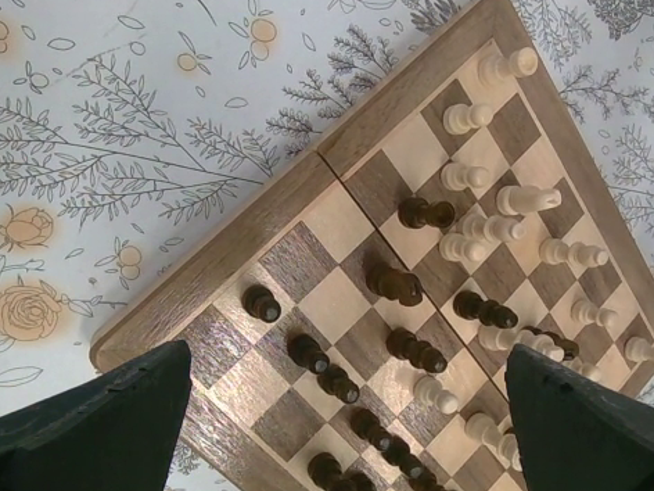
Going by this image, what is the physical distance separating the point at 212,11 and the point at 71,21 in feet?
0.208

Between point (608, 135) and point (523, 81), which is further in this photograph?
point (608, 135)

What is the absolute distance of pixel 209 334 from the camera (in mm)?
259

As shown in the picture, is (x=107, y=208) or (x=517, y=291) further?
(x=517, y=291)

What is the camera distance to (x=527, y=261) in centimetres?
32.5

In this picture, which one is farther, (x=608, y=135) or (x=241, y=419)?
(x=608, y=135)

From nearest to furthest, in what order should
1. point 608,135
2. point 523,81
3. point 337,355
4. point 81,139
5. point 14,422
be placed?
point 14,422, point 81,139, point 337,355, point 523,81, point 608,135

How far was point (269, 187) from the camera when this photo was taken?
26.6 centimetres

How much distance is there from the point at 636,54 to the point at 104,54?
344 millimetres

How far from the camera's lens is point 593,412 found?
0.090 metres

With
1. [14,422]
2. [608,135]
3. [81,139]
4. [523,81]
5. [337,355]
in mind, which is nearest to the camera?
[14,422]

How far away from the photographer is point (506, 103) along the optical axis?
1.014 ft

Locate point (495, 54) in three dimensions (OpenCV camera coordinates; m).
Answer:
(0.094, -0.105, 0.302)

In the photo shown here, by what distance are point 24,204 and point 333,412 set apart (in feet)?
0.592

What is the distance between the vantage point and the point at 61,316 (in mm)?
258

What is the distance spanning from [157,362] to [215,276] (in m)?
0.133

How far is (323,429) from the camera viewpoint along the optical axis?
0.286 metres

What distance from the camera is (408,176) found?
0.290 metres

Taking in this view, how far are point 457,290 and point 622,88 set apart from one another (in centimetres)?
20.1

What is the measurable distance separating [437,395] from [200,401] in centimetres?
12.5

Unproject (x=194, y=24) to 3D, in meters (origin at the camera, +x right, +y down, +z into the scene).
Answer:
(-0.063, -0.106, 0.269)

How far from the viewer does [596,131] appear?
369 mm

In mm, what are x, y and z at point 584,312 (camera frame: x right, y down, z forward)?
(169, 44, 344)
